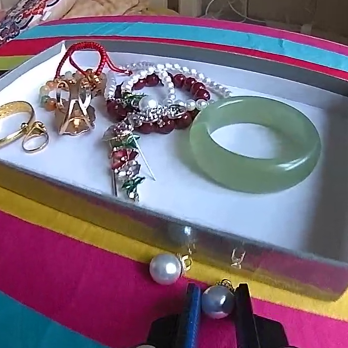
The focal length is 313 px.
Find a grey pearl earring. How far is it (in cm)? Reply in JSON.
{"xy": [217, 302], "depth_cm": 12.1}
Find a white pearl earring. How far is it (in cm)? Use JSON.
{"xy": [165, 268], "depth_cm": 13.0}
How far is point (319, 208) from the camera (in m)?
0.16
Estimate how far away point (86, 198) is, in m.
0.13
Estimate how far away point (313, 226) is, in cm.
15.6
